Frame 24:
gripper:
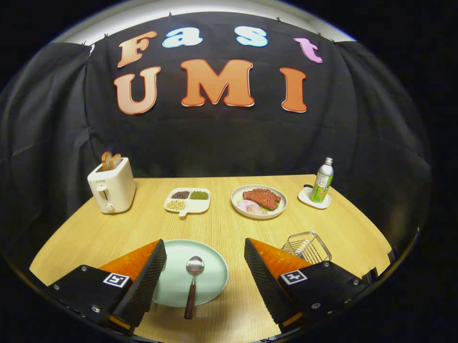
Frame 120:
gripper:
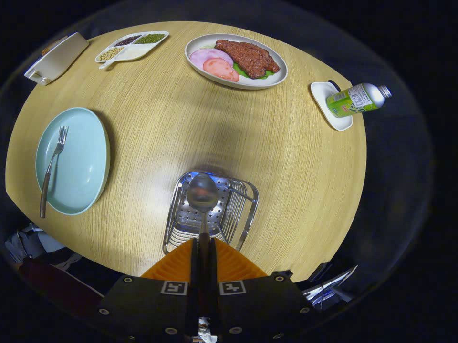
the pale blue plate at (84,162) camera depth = 17.5 centimeters
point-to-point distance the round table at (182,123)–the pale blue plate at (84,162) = 18.4 centimeters
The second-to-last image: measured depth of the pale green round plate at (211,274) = 25.3 centimeters
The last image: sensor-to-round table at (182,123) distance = 22.0 centimeters
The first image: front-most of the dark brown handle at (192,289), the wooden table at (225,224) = The dark brown handle
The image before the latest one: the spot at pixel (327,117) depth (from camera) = 75.3 centimeters
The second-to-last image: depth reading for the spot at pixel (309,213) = 47.6 centimeters
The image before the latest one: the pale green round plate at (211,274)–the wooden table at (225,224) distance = 19.1 centimeters
